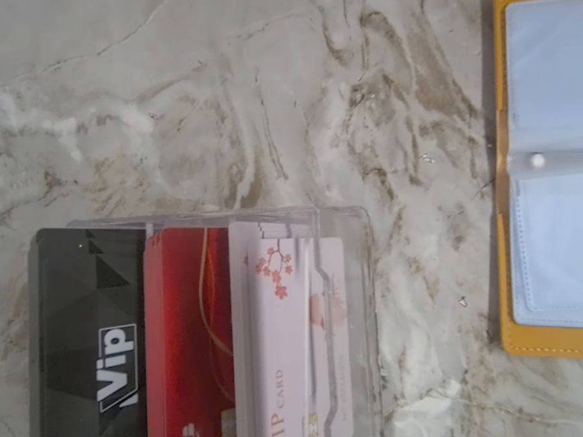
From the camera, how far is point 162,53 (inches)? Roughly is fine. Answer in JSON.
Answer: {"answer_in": 10}
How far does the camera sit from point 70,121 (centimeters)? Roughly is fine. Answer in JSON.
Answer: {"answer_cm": 26}
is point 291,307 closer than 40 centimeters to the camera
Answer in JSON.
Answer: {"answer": true}
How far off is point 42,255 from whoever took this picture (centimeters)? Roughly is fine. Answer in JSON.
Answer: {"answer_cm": 16}
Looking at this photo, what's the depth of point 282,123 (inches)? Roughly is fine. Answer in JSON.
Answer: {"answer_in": 9}
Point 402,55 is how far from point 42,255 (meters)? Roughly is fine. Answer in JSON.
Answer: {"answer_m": 0.18}
